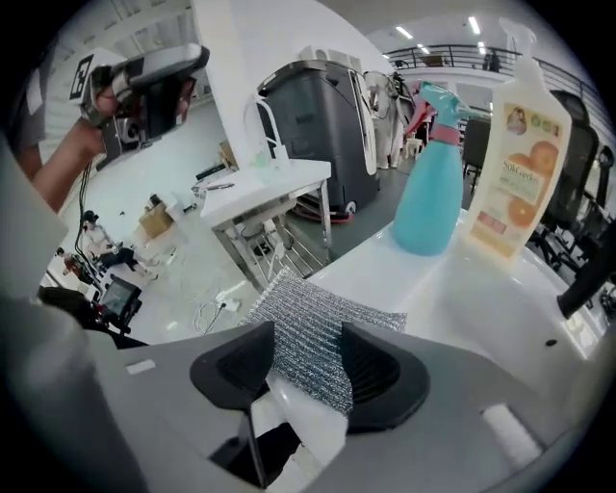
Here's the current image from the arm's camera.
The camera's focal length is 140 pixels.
The camera's distance to the dark grey bin located at x=317, y=126 is greater than its distance to the teal spray bottle located at x=434, y=192 by 555 millimetres.
Measured from the camera, the spot at pixel x=297, y=329 is 130 millimetres away.
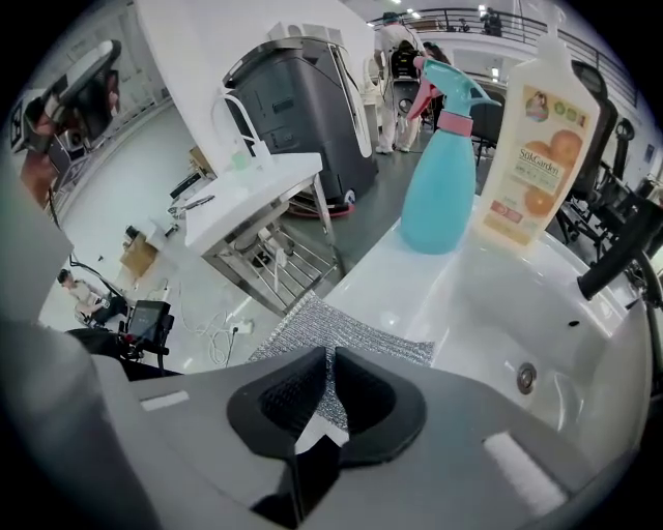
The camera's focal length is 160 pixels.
The camera's distance to the spot at pixel x=196, y=323 is greater than its distance to the spot at pixel x=210, y=164 by 409 millimetres.
Measured from the camera, the sink located at x=399, y=272 is 178 millimetres away.
